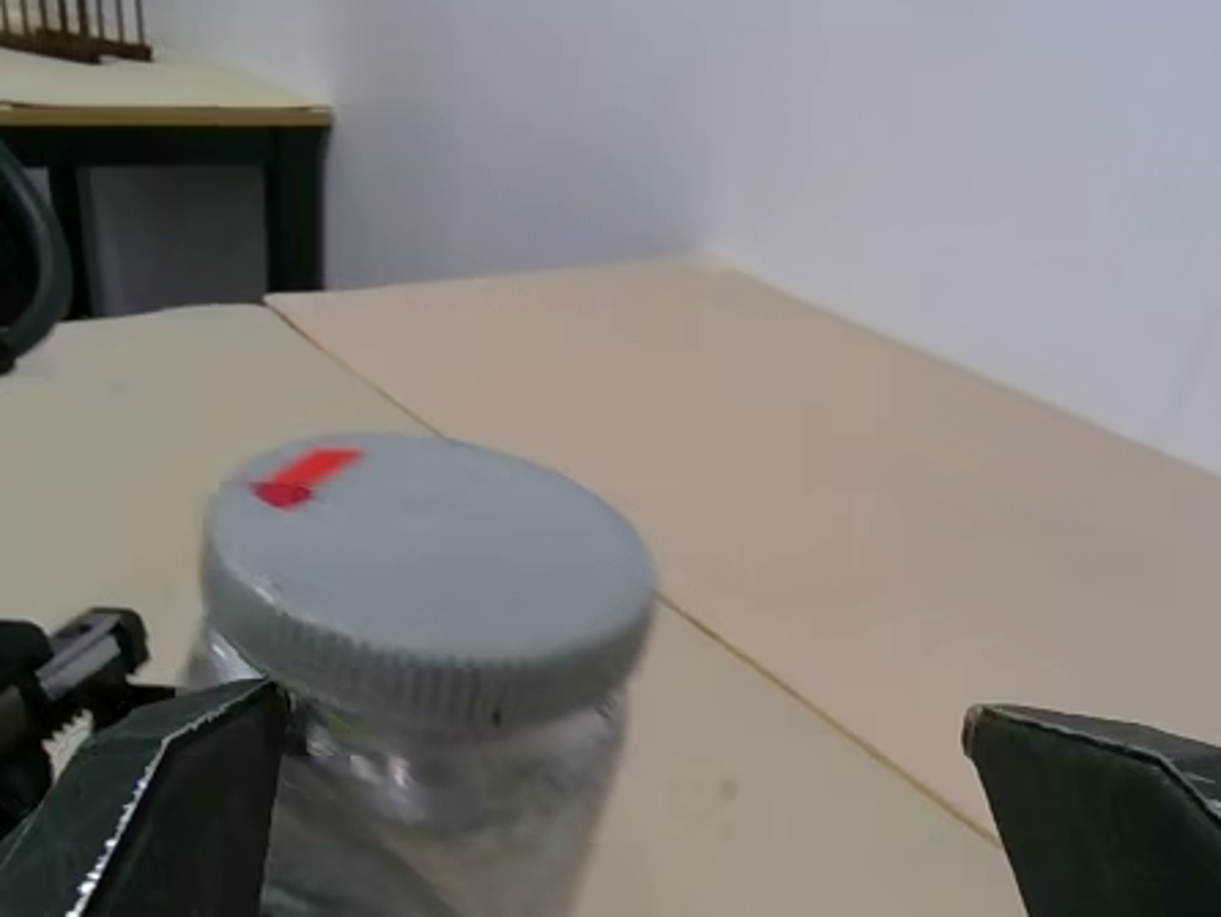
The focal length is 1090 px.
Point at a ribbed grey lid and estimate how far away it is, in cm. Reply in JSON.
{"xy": [414, 581], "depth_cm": 11.8}
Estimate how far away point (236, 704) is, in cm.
8.8
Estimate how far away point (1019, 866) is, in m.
0.09
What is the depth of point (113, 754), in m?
0.07
